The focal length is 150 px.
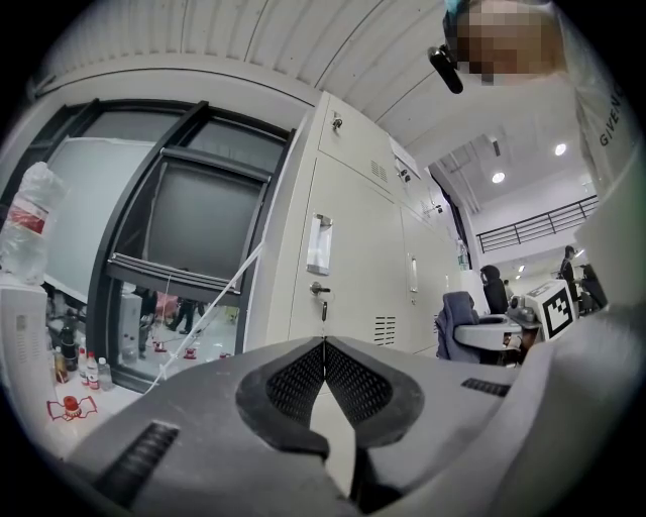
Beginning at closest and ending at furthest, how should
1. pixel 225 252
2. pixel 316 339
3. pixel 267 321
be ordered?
pixel 316 339, pixel 267 321, pixel 225 252

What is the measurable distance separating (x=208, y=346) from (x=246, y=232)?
102.1 centimetres

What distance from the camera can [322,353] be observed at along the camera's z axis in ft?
0.33

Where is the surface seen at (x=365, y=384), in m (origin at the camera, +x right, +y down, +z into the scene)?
(0.021, 0.063, 0.062)

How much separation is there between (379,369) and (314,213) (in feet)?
0.82

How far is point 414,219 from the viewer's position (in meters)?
0.47

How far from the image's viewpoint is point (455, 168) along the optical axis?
10.550 feet

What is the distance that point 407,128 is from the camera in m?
1.28

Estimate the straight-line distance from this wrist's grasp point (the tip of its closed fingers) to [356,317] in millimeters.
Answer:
174

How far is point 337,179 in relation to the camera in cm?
32.0

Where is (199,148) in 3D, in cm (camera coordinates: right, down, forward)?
(-105.9, -93.4, 91.0)

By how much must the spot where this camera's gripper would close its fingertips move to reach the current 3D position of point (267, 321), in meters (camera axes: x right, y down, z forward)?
(-0.085, 0.034, 0.085)

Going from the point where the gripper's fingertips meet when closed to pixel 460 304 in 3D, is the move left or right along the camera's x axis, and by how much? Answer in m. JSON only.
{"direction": "right", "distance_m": 0.206}

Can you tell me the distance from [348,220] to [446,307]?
0.785ft

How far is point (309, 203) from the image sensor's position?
0.27 meters

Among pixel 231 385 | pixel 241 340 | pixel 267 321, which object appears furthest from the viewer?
pixel 241 340

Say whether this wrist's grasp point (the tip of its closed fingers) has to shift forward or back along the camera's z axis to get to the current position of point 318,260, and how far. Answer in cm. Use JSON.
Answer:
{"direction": "forward", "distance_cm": 14.2}

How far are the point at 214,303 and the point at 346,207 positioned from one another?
56.3 cm

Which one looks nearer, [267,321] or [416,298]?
[267,321]

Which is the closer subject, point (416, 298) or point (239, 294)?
point (416, 298)

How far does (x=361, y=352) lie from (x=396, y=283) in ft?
0.99

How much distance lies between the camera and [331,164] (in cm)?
32.4

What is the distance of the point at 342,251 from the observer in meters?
0.28

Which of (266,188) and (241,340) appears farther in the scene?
(266,188)

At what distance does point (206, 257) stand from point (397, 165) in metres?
1.12

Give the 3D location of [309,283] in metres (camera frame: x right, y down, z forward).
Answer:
(-0.023, 0.039, 0.235)

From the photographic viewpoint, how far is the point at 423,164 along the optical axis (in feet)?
4.75
